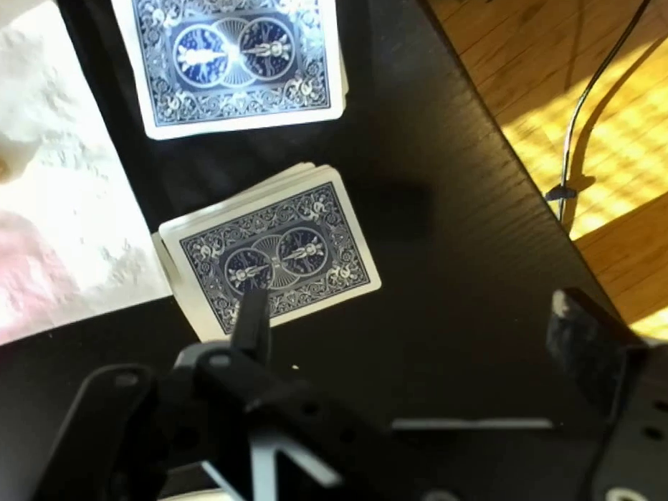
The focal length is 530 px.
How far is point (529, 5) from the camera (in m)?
0.88
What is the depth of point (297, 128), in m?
0.24
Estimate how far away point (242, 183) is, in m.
0.25
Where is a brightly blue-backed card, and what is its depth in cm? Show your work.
Pixel: (233, 44)
Edge pixels: (131, 63), (337, 42)
Apparent size = sqrt((337 - 131)^2 + (63 - 42)^2) = 207 px
Real size ≈ 9.0 cm
Distance = focal length * real size / apparent size = 530 * 9.0 / 207 = 23.0 cm
